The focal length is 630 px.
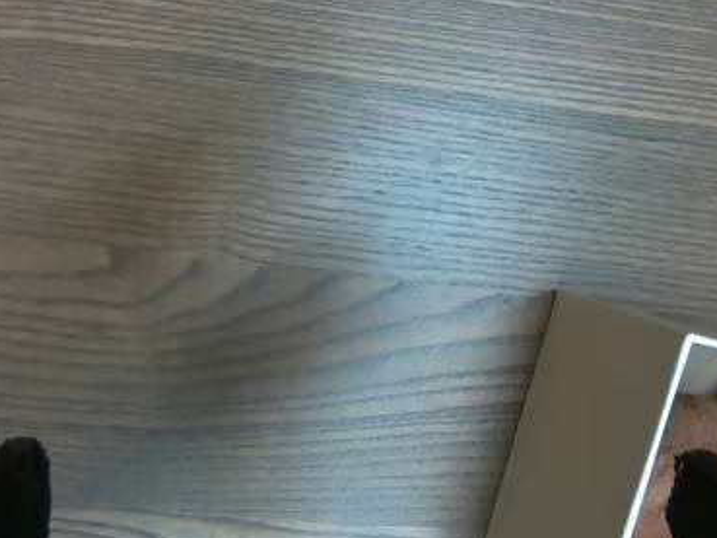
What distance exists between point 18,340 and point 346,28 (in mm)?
204

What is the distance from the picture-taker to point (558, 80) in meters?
0.294

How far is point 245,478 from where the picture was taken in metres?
0.301

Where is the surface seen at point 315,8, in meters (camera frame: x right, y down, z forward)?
(-0.019, -0.117, 0.281)

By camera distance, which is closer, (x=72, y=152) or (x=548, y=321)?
(x=72, y=152)

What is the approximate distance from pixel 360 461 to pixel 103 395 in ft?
0.403

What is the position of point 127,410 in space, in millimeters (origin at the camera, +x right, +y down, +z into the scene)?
(-106, 65, 292)

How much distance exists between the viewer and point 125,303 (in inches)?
11.30

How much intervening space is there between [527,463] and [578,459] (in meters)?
0.045

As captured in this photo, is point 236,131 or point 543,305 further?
point 543,305

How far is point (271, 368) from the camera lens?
29.6cm

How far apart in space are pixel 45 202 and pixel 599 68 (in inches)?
10.31

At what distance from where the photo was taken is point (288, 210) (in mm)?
289

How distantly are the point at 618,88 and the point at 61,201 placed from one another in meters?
0.263

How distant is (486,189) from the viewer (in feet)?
0.971

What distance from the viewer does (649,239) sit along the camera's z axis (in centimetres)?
30.5

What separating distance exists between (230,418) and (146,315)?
0.061 metres

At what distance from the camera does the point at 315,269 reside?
29.3 centimetres

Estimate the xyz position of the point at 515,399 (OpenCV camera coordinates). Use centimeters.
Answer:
(7.7, 6.3, 30.8)

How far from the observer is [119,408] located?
0.958 ft
